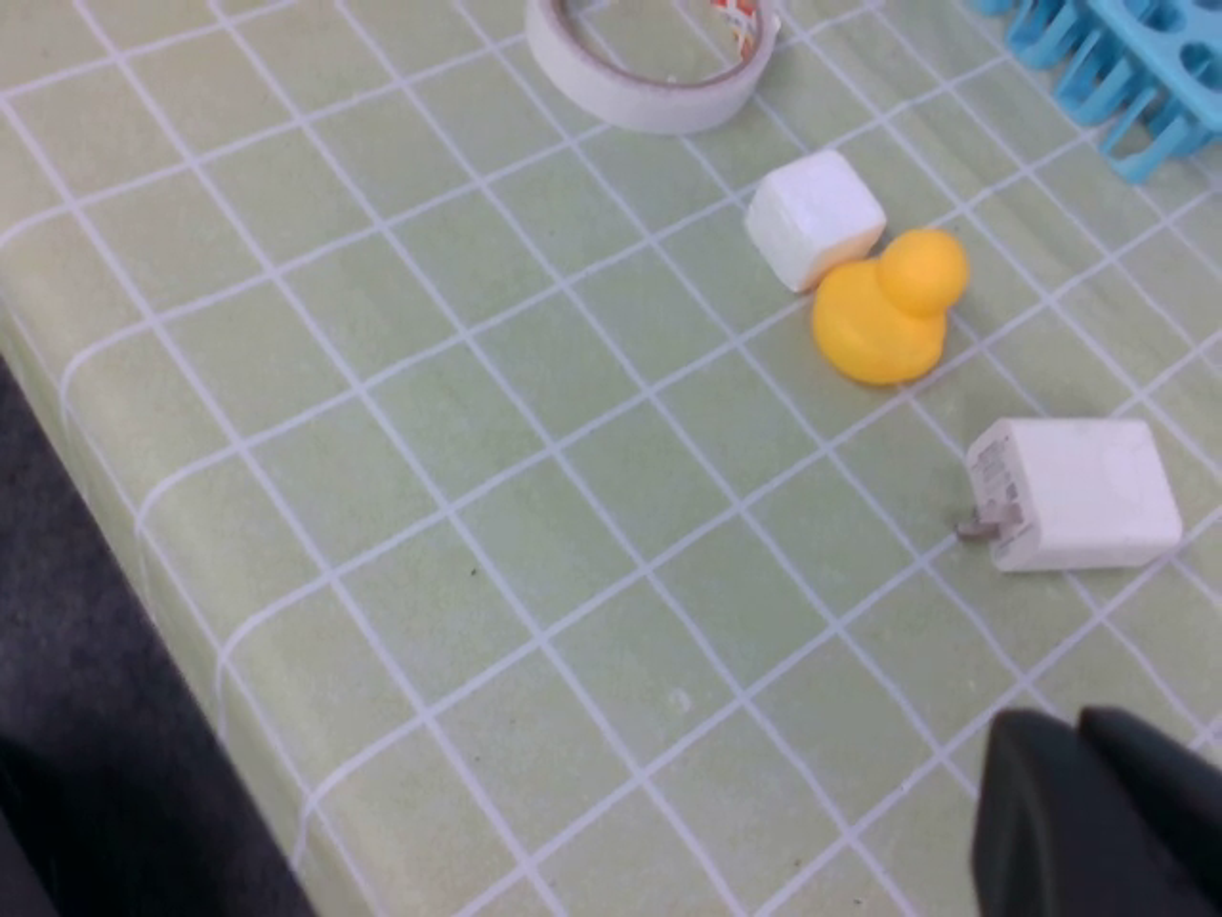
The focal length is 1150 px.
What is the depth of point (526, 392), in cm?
38.0
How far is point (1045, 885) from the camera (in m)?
0.08
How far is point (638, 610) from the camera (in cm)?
35.5
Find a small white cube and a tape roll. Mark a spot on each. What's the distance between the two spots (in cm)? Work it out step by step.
Small white cube: pixel (816, 218), depth ~ 40.9 cm
Tape roll: pixel (634, 104), depth ~ 43.1 cm
Offset across the image ~ 7.9 cm
Depth offset = 43.1 - 40.9 = 2.2 cm
Distance = sqrt(offset across the image**2 + depth offset**2) = sqrt(7.9**2 + 2.2**2) = 8.2 cm
